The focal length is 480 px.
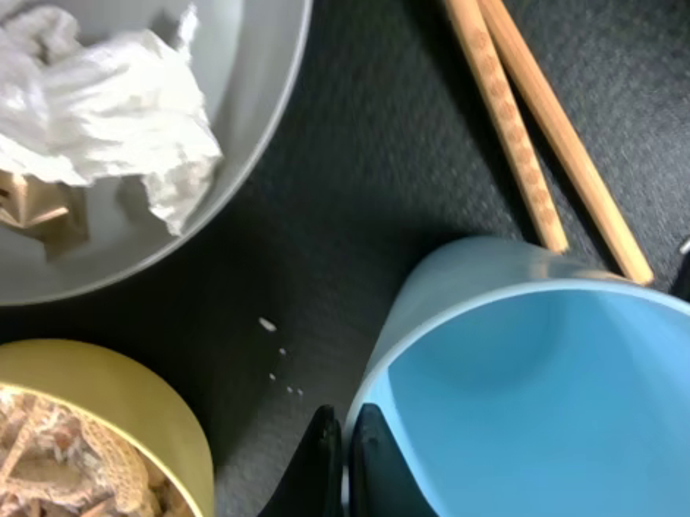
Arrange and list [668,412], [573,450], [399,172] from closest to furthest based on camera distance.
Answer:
[668,412]
[573,450]
[399,172]

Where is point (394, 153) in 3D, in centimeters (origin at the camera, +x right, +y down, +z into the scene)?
(1.6, -3.3, 14.9)

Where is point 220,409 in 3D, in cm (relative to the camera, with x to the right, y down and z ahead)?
(-4.5, 5.5, 17.2)

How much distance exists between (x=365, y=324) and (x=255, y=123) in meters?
0.075

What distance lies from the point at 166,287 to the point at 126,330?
0.85 inches

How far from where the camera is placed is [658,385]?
113 millimetres

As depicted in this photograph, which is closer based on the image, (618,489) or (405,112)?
(618,489)

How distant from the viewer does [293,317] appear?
0.536 feet

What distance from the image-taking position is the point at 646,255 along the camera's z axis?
159mm

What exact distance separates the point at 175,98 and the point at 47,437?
0.388 feet

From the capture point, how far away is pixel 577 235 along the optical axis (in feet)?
0.511

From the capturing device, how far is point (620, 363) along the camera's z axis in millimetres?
128

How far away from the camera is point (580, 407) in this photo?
13.6 cm

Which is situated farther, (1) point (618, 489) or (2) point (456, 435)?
(2) point (456, 435)

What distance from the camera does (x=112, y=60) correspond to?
0.382ft

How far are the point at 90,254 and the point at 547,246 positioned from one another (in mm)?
142

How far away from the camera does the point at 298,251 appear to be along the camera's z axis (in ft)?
0.516

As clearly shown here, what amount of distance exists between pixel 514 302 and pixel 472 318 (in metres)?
0.015

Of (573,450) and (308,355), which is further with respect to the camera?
(308,355)

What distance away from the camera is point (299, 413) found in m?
0.173

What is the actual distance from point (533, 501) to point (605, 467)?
0.020 metres

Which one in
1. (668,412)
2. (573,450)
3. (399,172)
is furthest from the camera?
(399,172)

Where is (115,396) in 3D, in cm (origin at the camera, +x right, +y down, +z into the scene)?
(-6.6, 4.0, 13.6)
